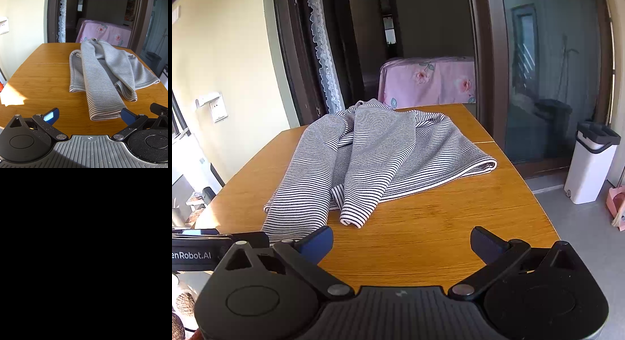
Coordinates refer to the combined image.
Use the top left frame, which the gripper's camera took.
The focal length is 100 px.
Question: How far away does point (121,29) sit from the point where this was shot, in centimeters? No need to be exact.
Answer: The camera is 120 centimeters from point (121,29).

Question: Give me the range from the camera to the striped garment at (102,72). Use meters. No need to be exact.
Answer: The depth is 0.25 meters.

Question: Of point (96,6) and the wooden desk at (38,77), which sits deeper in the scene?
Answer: It's point (96,6).

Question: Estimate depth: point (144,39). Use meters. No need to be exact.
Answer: Point (144,39) sits about 0.72 meters away.

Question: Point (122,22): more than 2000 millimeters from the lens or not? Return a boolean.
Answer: true

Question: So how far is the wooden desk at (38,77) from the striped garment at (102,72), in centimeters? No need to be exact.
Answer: Straight line: 19 centimeters.

